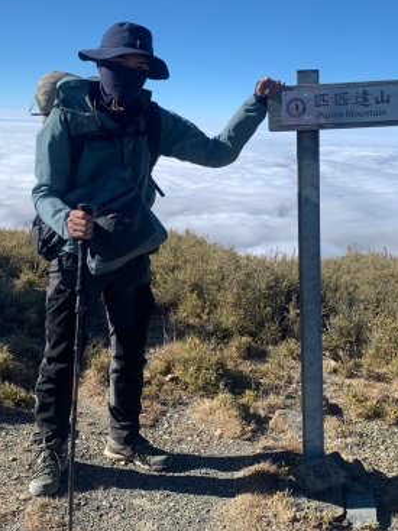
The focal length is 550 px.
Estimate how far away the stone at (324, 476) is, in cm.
316.0
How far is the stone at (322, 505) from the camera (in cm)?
300.6
